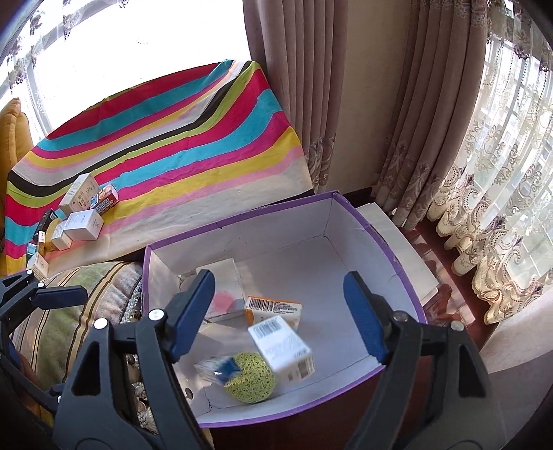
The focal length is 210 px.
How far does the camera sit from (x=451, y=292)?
773mm

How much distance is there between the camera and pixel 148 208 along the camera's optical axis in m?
0.306

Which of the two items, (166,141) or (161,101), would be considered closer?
(166,141)

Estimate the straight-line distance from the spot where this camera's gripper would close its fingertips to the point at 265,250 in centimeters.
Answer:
23.6

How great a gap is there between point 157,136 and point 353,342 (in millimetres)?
640

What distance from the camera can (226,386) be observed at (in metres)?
0.216

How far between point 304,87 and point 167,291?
57.7 cm

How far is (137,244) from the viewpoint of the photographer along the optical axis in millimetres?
260

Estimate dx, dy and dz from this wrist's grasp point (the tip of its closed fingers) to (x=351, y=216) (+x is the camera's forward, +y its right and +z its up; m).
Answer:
(0.166, 0.102, 0.034)

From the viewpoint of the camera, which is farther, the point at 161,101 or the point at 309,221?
the point at 161,101

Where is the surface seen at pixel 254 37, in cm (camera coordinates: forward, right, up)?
(38.1, -6.2, 43.1)

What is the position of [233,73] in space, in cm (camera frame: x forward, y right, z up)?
(48.0, -12.6, 38.6)

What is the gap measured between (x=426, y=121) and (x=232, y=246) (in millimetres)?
763

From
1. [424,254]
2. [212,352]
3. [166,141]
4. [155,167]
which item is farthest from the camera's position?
[424,254]

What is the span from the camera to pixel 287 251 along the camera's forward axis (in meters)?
0.374

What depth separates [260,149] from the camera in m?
0.396

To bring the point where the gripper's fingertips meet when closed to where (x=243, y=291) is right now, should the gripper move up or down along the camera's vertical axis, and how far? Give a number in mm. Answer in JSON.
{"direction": "down", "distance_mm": 76}

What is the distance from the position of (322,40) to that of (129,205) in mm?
611

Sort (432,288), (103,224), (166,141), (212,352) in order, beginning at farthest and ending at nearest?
(166,141) → (432,288) → (103,224) → (212,352)

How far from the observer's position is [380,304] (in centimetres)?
7.9

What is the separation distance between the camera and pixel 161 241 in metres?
0.260

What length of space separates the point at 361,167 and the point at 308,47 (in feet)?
2.114

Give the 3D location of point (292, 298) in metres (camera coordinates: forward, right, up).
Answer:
(0.318, 0.020, -0.131)

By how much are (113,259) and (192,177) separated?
199 mm

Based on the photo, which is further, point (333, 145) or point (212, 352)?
point (333, 145)

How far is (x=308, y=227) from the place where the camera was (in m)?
0.360

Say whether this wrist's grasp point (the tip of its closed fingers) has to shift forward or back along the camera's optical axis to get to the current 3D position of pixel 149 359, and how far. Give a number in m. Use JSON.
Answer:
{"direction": "back", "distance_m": 0.082}
